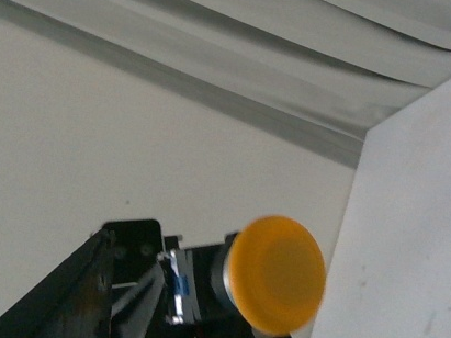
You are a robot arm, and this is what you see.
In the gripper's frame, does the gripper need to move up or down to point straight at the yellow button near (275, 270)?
down

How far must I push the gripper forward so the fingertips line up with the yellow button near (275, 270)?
9 millimeters

